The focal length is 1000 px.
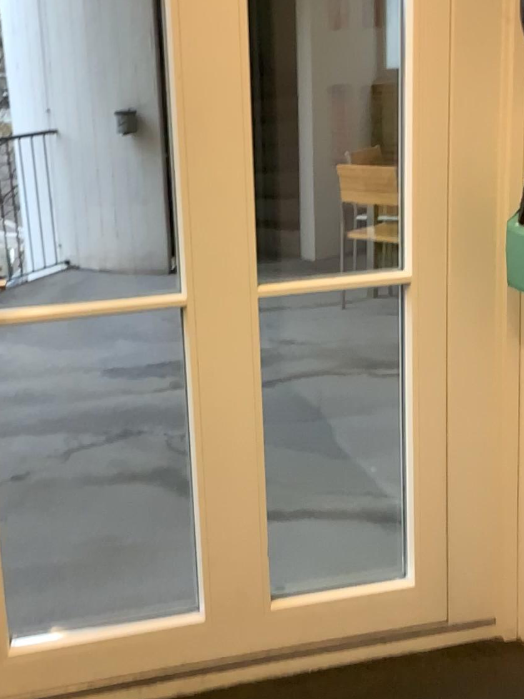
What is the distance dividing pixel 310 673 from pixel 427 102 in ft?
4.50

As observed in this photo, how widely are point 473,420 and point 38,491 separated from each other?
1710 mm

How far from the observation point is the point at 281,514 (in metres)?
3.31

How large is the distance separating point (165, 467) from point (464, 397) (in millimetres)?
1573

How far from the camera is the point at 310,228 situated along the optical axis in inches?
152

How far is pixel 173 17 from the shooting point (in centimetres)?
205

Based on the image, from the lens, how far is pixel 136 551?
3088mm

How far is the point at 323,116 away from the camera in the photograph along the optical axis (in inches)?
136

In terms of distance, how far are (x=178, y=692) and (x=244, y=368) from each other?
787 mm

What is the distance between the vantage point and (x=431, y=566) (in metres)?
2.53

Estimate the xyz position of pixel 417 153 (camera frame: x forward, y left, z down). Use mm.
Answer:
(2229, -345, -434)

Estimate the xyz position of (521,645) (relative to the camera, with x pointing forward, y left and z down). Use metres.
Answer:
(2.56, -0.64, 0.73)

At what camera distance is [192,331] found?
2206 mm

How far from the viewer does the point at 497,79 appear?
2226 millimetres

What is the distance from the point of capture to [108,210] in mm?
4529

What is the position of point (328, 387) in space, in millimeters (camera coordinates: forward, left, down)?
(3750, -246, 142)
